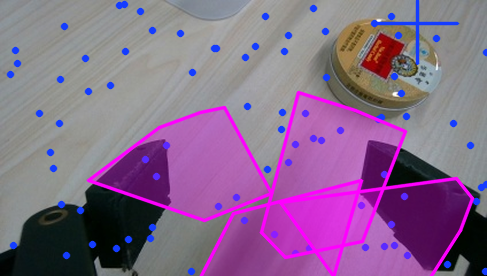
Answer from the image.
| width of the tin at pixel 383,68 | 66 mm |
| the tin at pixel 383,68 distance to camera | 160 mm |
